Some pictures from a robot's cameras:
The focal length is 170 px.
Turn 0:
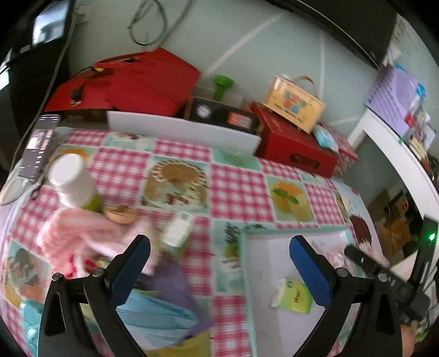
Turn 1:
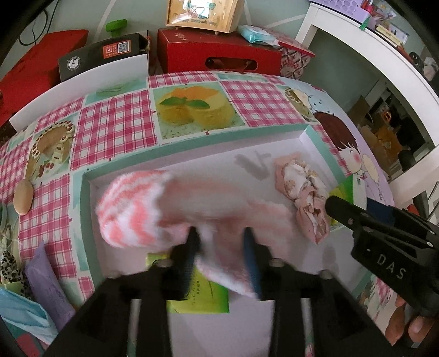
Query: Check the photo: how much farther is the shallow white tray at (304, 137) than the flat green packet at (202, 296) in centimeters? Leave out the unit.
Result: 11.6
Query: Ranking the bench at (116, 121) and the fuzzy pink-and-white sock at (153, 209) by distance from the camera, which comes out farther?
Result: bench
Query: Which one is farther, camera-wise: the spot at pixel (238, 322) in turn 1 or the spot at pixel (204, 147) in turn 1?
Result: spot at pixel (204, 147) in turn 1
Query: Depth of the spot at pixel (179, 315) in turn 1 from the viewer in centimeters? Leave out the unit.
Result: 11.0
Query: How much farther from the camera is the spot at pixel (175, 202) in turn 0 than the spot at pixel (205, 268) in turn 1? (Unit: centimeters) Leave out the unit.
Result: 16.2
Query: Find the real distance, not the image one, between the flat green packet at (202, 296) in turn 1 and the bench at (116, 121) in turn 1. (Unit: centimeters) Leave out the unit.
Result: 22.5
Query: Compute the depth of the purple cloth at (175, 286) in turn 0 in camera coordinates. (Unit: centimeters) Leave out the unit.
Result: 17.3
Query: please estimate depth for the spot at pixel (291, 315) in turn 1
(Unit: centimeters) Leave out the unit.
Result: 4.4
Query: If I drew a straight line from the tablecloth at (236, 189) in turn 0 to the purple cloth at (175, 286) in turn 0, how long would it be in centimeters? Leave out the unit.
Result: 19.9
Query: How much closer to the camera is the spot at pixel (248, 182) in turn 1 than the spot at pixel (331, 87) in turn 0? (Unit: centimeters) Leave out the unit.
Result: 33.8
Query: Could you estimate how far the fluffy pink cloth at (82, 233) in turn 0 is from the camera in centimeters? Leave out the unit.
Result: 15.0
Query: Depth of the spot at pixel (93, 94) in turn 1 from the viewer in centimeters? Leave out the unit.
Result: 19.5
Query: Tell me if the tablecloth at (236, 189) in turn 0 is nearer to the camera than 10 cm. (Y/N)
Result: N.
